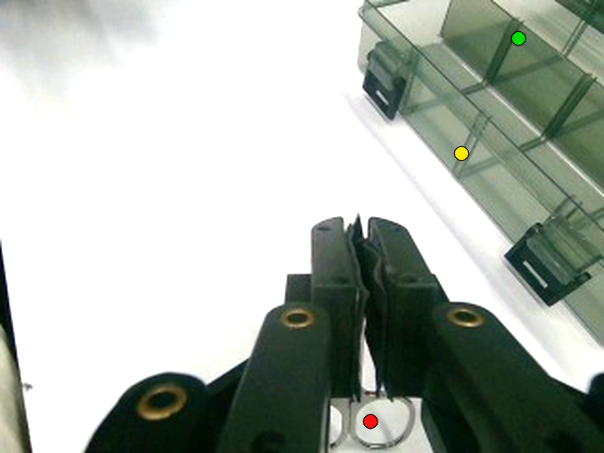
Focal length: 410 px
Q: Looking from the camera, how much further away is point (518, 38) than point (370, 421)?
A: I'd say 62 mm.
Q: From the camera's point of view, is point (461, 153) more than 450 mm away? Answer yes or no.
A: No.
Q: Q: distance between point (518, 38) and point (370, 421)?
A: Approximately 197 mm.
